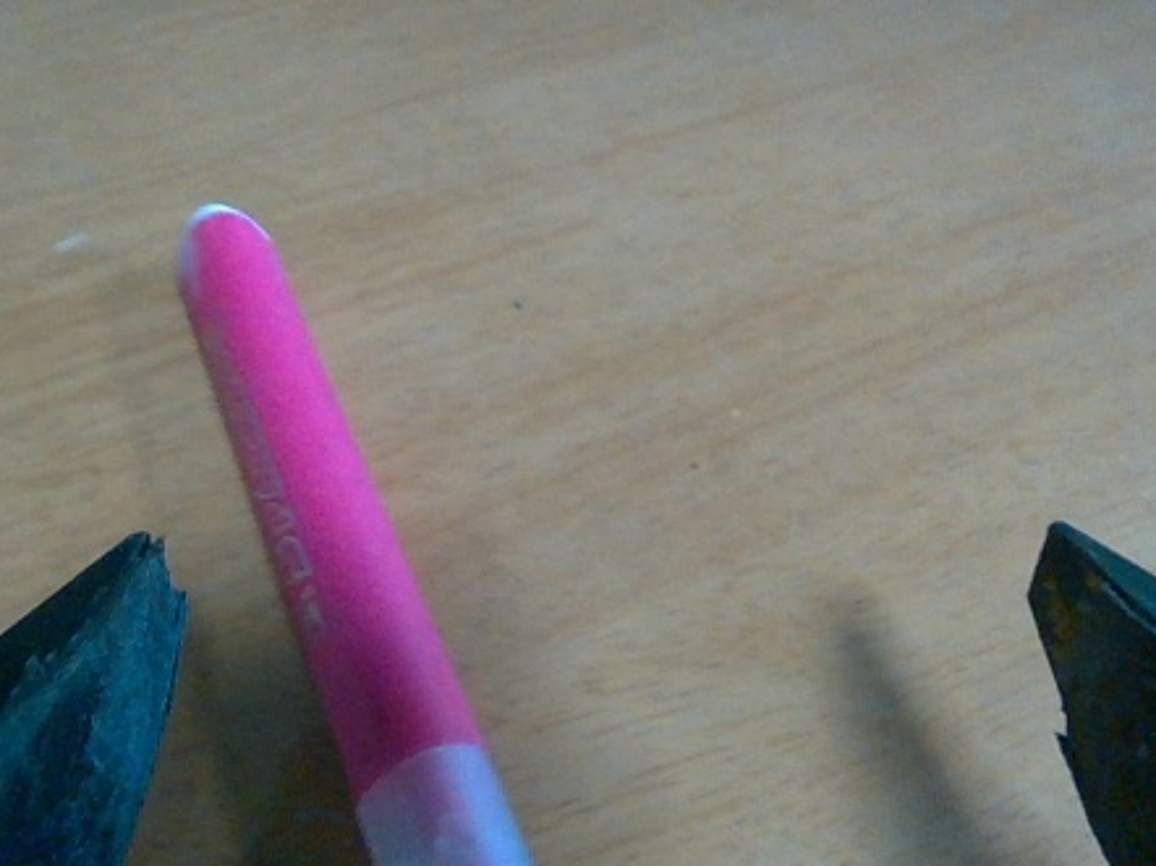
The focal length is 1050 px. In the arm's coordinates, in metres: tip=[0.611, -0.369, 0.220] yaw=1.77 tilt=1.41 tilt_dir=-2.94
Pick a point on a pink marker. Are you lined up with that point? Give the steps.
Pink marker: at (312, 542)
Where the gripper would land if lowered vertically: (577, 730)
Error right in the picture ≈ -0.031 m
Error up in the picture ≈ 0.017 m
Picture right, in the arm's axes = (cos(yaw), sin(yaw)) = (cos(1.77), sin(1.77)) = (-0.198, 0.980)
Picture up, in the arm's axes = (-sin(yaw), cos(yaw)) = (-0.980, -0.198)
Move = error right × picture right + error up × picture up = -0.031 × (-0.198, 0.980) + 0.017 × (-0.980, -0.198) = (-0.011, -0.034) m
Target = tip + move = (0.611, -0.369) + (-0.011, -0.034) = (0.600, -0.403) m
Distance to move = √((-0.011)² + (-0.034)²) = 0.036 m
Lined up (within 0.02 m)? 0.036 ≥ 0.02, so no
